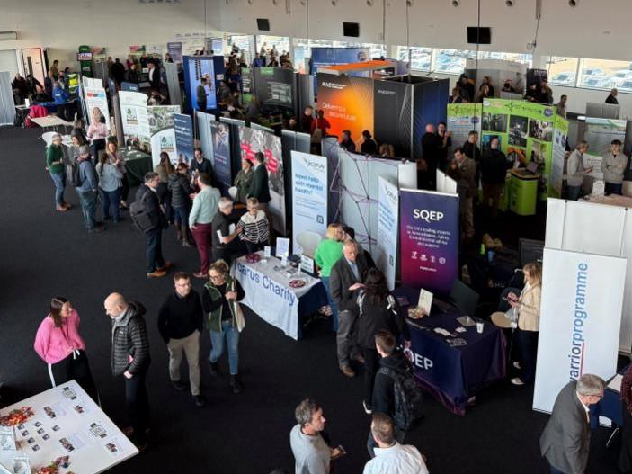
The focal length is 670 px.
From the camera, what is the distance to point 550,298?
533cm

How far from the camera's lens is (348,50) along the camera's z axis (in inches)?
708

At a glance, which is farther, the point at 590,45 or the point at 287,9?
the point at 287,9

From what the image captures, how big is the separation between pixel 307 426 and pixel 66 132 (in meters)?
13.8

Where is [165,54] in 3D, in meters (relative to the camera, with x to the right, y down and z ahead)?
(-5.93, -7.22, 26.75)

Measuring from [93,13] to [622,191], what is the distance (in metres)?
20.8

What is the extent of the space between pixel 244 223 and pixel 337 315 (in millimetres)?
1525

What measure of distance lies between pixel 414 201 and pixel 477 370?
1.93 meters

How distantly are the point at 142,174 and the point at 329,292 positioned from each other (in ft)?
21.3

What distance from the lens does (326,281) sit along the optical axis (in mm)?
6799

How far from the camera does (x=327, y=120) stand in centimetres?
1234

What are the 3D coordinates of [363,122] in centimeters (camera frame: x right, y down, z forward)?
(83, -198, 1166)

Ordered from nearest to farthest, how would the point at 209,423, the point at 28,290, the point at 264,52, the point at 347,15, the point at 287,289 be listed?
the point at 209,423
the point at 287,289
the point at 28,290
the point at 347,15
the point at 264,52

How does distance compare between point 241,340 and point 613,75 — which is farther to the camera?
point 613,75

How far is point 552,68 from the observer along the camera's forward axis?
56.7ft

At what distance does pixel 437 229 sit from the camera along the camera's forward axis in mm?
6854

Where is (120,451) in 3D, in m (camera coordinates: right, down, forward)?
(-1.28, 1.40, 4.42)

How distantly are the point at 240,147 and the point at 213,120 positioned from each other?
74 cm

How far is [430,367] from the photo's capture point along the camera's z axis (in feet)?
19.1

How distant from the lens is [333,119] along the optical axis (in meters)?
12.3

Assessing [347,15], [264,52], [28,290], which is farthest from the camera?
[264,52]

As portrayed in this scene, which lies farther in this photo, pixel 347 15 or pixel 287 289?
pixel 347 15

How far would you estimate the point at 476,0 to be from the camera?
17706 millimetres
